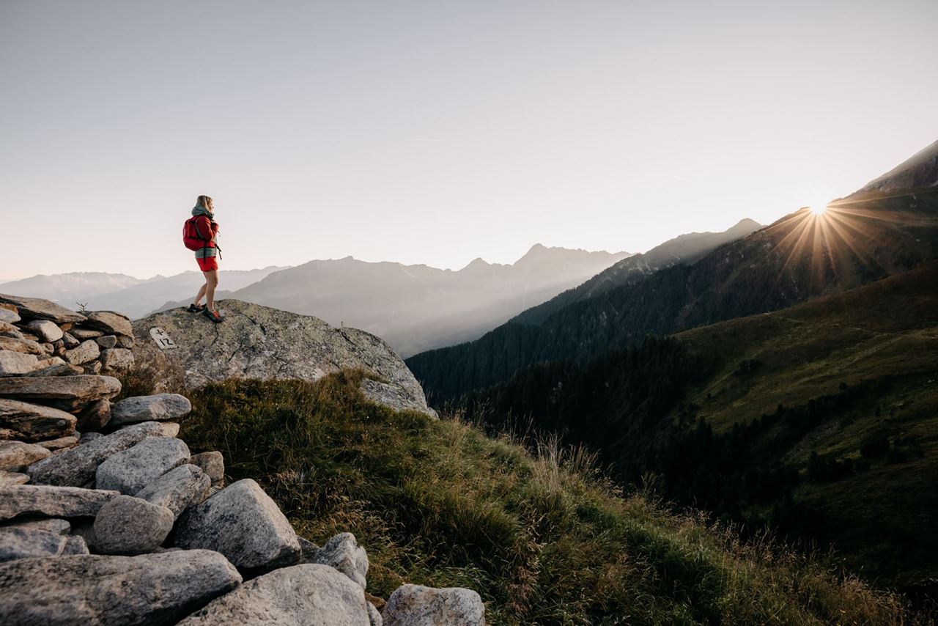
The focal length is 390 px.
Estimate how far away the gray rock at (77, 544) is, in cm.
286.5
